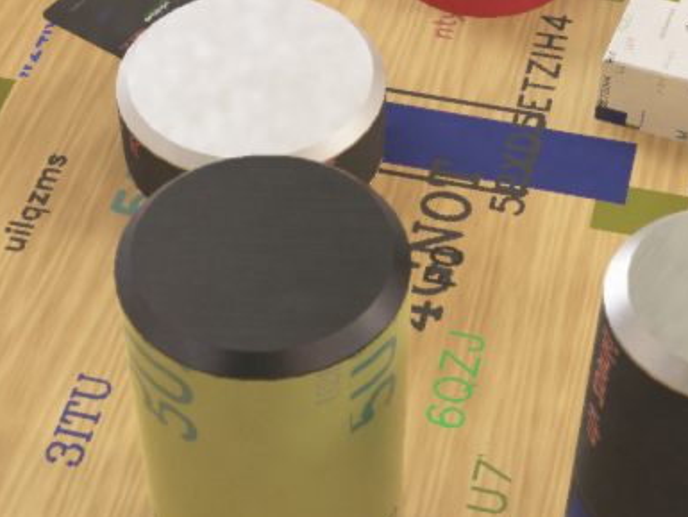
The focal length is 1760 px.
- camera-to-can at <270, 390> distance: 370 millimeters.
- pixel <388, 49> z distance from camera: 611 millimeters.
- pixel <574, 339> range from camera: 525 millimeters.
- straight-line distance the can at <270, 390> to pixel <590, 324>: 182 millimeters.
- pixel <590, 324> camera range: 529 millimeters.
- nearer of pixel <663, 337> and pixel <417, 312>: Pixel <663, 337>.
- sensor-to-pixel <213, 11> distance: 571 millimeters.
